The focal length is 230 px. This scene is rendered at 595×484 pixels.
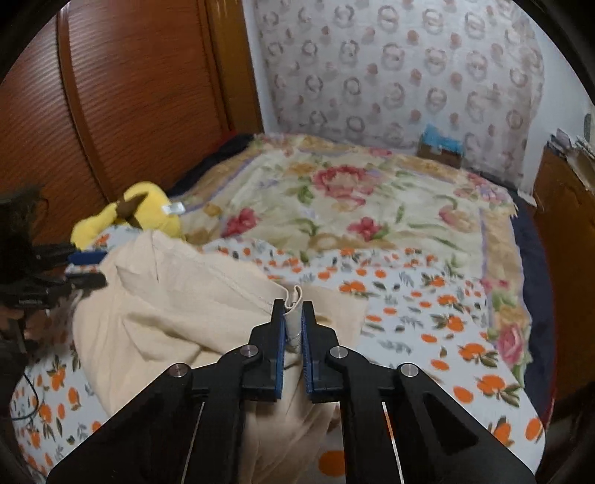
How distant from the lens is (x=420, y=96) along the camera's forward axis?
1178mm

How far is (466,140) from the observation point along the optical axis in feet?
3.846

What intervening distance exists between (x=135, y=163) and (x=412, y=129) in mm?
1747

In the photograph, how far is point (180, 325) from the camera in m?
0.134

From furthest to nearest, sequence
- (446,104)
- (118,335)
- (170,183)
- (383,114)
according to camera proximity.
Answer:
(383,114) → (446,104) → (170,183) → (118,335)

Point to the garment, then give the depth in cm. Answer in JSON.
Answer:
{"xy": [179, 309], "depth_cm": 14.8}

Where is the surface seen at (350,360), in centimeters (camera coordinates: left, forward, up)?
(-2.1, 7.2, -4.0)

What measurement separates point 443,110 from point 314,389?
1823 millimetres

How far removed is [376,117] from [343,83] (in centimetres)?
37.4

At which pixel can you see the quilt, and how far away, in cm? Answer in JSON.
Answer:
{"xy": [364, 201], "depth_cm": 74.4}

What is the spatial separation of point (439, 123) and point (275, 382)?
183.2 cm

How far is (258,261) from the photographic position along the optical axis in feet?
1.822

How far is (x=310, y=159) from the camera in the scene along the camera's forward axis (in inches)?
40.27

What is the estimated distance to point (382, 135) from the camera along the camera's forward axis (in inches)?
60.89

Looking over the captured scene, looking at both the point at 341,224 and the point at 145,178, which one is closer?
the point at 341,224

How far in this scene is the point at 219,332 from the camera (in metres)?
0.131

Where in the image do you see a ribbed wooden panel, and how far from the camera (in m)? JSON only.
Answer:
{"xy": [130, 93], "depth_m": 0.572}

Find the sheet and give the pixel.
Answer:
[428,328]

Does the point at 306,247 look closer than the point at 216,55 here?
Yes

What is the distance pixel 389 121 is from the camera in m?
1.437

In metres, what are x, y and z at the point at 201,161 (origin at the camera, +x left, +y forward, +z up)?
(0.434, 0.989, 0.411)
